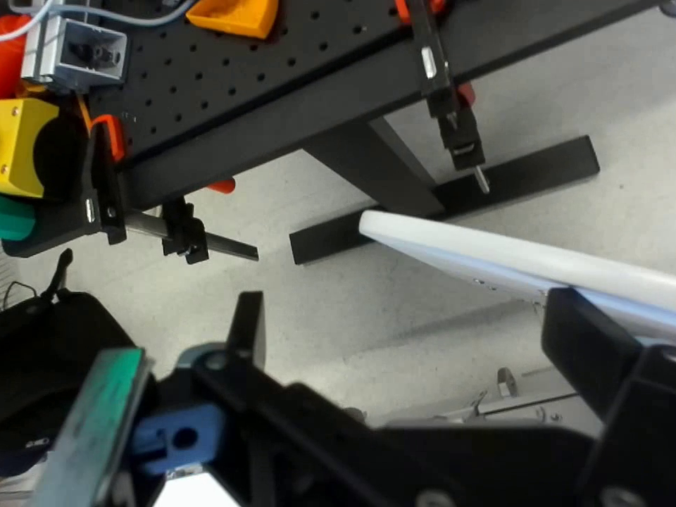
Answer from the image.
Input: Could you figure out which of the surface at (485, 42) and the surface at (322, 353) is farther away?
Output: The surface at (322, 353).
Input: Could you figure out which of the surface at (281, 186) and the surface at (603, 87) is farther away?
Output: The surface at (281, 186).
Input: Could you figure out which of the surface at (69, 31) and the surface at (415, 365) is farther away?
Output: The surface at (415, 365).
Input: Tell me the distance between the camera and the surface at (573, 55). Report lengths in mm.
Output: 1043 mm.
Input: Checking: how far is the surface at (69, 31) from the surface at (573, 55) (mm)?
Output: 974 mm.
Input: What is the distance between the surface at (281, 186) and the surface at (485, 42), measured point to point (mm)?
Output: 984 mm.
